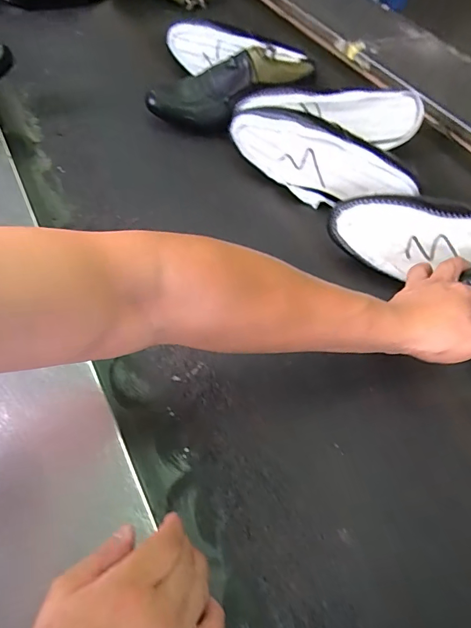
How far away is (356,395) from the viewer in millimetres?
433

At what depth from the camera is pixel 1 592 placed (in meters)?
0.25

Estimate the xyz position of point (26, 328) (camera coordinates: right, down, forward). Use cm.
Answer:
(-11.8, 0.9, 21.2)

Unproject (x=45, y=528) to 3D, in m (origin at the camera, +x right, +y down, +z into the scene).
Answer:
(-0.145, 0.165, 0.281)

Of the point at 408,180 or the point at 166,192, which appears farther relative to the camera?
the point at 166,192

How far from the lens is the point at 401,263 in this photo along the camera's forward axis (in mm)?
519

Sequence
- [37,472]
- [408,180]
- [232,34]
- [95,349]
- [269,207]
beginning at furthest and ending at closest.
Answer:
[232,34] > [269,207] > [408,180] > [37,472] > [95,349]

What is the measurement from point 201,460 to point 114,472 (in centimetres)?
8.6

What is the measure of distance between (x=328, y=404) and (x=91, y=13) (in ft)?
3.48

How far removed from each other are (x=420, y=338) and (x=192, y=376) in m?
0.21

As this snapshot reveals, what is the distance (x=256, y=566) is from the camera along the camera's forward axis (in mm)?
324

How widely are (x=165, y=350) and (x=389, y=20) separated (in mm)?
906

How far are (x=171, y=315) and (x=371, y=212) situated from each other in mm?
325

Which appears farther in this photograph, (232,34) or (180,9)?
(180,9)

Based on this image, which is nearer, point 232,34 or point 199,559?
point 199,559

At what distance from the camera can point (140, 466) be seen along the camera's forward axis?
0.35 meters

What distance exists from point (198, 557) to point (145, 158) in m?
0.58

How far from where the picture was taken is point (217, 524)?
337 millimetres

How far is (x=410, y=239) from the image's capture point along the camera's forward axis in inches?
19.96

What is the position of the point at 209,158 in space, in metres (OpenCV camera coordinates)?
(-0.046, -0.237, 0.640)

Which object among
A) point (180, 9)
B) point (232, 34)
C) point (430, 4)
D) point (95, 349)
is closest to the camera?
point (95, 349)

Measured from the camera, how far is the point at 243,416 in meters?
0.40

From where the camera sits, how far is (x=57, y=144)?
0.65 metres
